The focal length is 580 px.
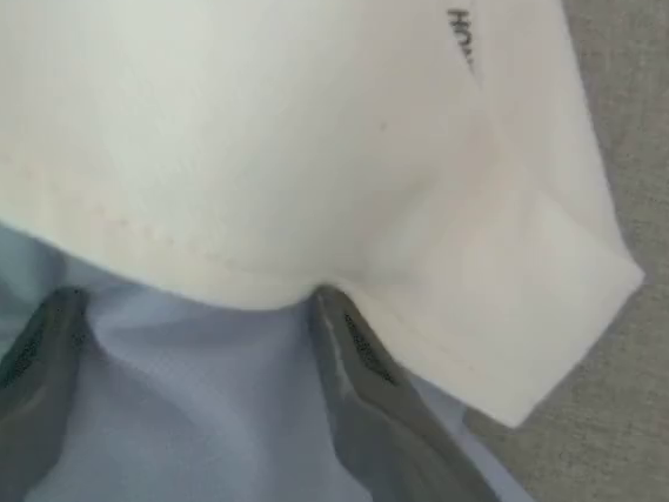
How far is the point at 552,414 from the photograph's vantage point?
12.7 centimetres

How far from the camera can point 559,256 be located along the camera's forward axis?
4.49 inches

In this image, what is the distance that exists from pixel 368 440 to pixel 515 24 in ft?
0.258

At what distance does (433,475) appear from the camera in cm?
7.1

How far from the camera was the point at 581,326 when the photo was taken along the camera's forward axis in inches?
4.68

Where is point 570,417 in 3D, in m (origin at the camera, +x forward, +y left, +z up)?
(0.127, -0.048, -0.034)

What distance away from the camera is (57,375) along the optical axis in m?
0.078

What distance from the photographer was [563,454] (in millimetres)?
126

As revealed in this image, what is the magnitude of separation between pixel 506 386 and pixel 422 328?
20 mm

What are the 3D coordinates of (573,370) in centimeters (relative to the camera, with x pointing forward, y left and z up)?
(12.8, -4.8, -2.5)

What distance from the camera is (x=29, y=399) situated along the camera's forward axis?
0.233 feet

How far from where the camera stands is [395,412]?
80 millimetres

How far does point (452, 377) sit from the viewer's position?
109mm

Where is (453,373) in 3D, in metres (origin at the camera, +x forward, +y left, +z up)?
(0.109, -0.021, -0.022)

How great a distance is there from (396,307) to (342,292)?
11 mm

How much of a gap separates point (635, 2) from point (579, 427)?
0.311 feet

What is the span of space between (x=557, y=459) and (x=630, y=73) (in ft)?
0.278
